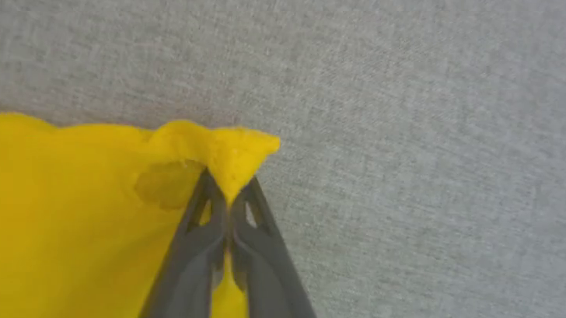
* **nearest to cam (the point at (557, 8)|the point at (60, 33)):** point at (60, 33)
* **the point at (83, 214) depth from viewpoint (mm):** 100
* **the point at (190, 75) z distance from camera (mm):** 110
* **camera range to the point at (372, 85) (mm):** 130
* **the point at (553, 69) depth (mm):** 155
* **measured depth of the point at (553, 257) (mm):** 158
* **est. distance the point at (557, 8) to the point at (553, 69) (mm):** 23
